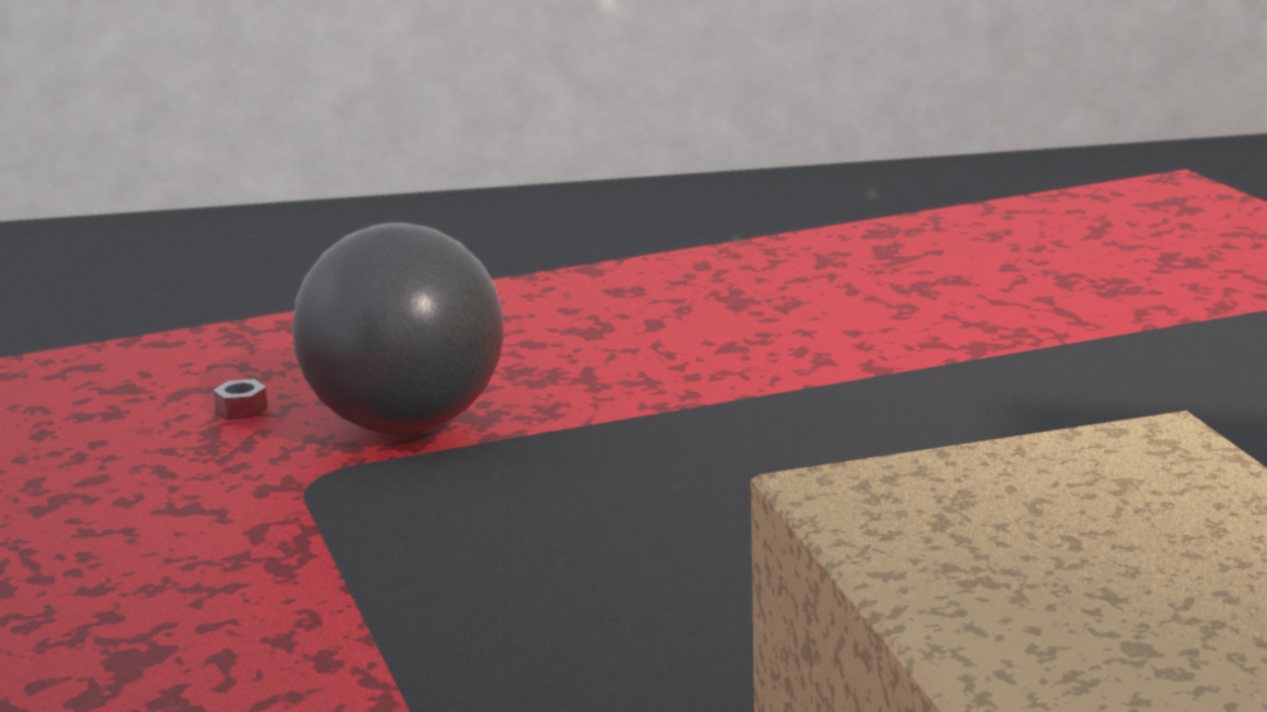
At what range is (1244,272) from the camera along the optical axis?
0.508 metres

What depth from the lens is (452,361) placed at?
41.1cm

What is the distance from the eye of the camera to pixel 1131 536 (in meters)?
0.214

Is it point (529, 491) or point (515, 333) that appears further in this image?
point (515, 333)

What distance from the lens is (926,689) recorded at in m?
0.188

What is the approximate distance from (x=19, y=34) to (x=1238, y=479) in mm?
3416

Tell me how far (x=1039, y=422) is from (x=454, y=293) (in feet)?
0.400

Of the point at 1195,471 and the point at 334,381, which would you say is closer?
the point at 1195,471

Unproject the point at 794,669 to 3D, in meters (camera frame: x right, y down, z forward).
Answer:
(0.017, 0.034, 0.226)

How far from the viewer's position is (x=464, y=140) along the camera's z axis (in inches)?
141.14

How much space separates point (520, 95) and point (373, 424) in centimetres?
318.7

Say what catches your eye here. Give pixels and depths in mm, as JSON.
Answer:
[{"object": "nut", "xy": [241, 399], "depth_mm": 440}]

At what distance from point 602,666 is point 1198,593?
152 mm

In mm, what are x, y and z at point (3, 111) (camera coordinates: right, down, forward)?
(-1047, -407, 3464)

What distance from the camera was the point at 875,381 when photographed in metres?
0.449

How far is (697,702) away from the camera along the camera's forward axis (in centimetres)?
32.7

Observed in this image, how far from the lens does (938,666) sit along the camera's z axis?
0.625ft

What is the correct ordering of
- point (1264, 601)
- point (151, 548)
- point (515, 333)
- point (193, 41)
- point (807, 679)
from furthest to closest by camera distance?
point (193, 41) → point (515, 333) → point (151, 548) → point (807, 679) → point (1264, 601)
